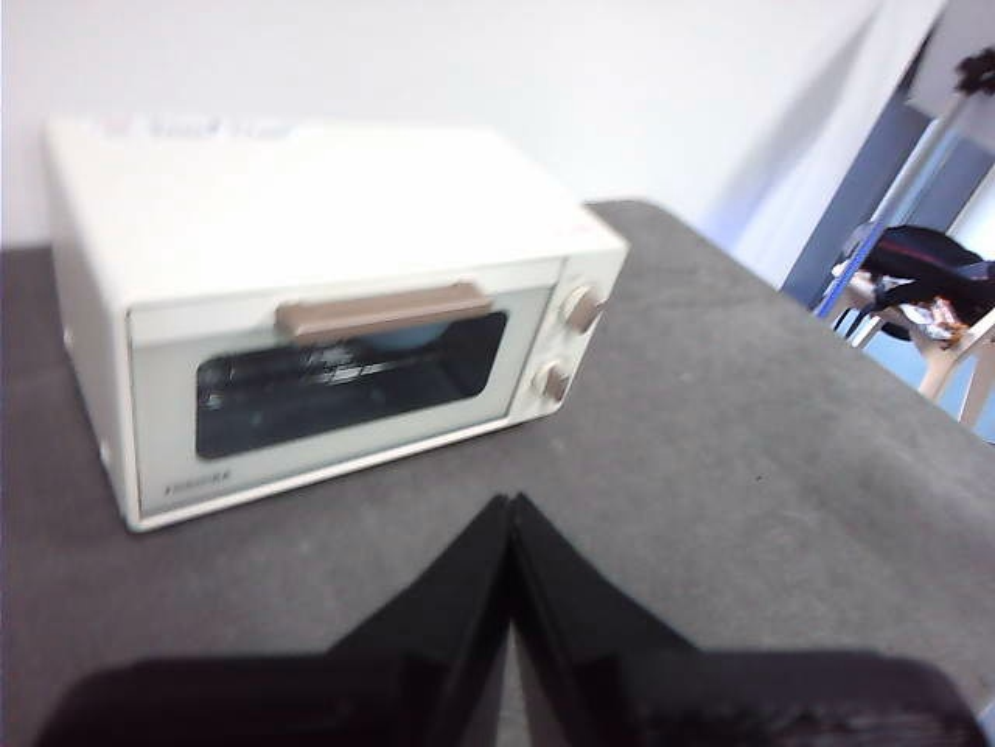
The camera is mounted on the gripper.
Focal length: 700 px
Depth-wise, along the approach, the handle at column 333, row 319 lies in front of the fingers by 0.275 m.
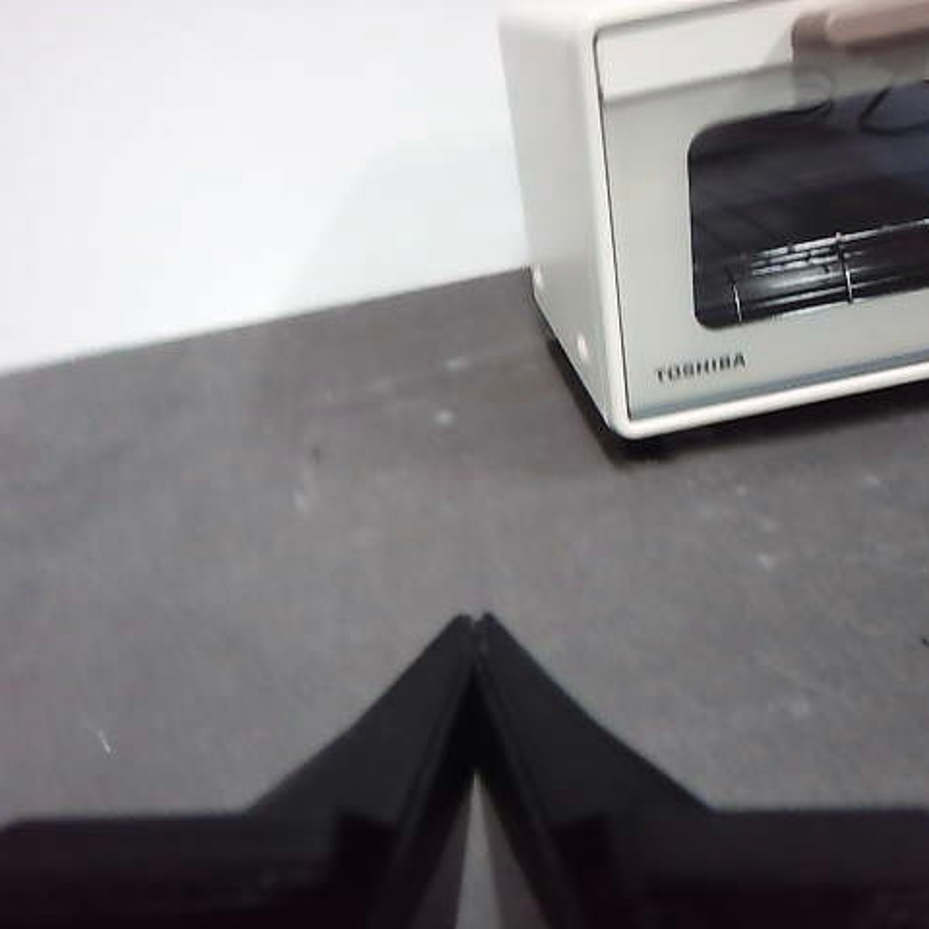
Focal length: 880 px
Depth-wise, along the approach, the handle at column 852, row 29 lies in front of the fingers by 0.238 m.
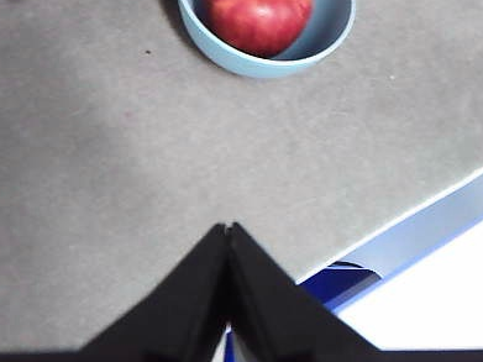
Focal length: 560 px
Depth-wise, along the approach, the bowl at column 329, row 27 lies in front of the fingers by 0.270 m.
